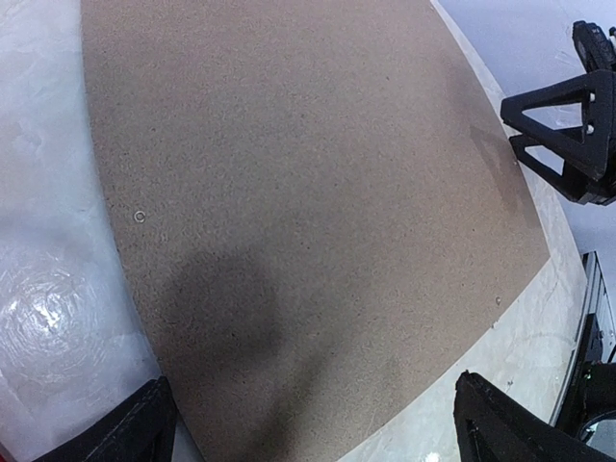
Point 346,254 sits 14.8 cm from the camera.
Of point 188,406 and point 235,269, the one with the larger depth is point 235,269.
The camera is separated from point 224,241 by 12.2 cm.
Point 157,244 is at a depth of 11.0 cm.
Point 319,252 sits 14.2 cm from the camera.
The real-world distance between point 235,269 and point 224,241 is approximately 1.1 cm.
From the look of it, point 98,115 is 10.7 cm from the camera.
